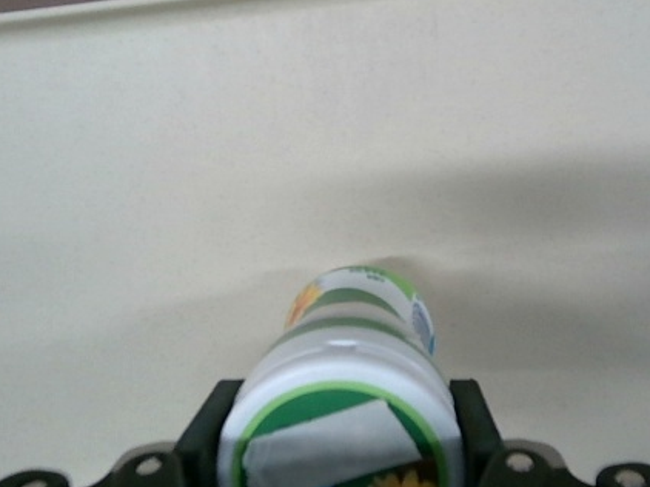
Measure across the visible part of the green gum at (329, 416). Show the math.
Real span ≈ 4.8 cm
Edges: (228, 416), (456, 416)
Span in the image = 456 - 228 = 228 px
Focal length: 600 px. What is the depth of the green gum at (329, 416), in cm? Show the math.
Distance from the camera = focal length × real span / span in the image = 600 × 4.8 / 228 = 12.6 cm
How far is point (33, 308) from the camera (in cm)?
24.6
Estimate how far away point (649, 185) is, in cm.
23.2
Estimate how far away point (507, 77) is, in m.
0.227
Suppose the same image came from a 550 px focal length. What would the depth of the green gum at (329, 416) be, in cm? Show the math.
Distance from the camera = focal length × real span / span in the image = 550 × 4.8 / 228 = 11.6 cm
